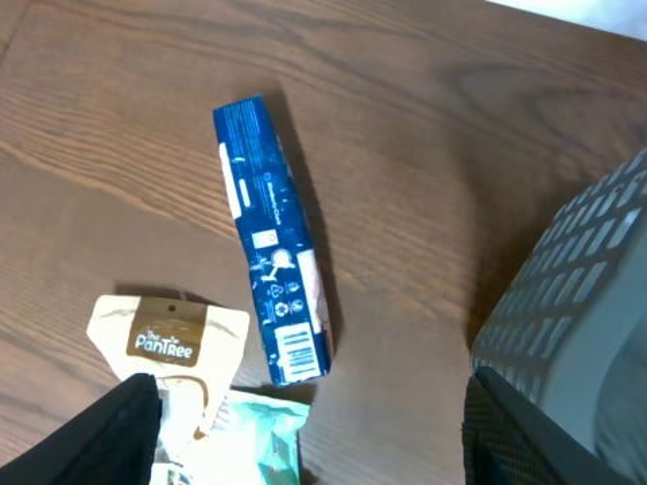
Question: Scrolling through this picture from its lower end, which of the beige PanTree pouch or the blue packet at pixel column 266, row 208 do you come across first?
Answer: the beige PanTree pouch

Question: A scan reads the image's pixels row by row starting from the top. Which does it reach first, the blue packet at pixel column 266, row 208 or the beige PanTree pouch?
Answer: the blue packet

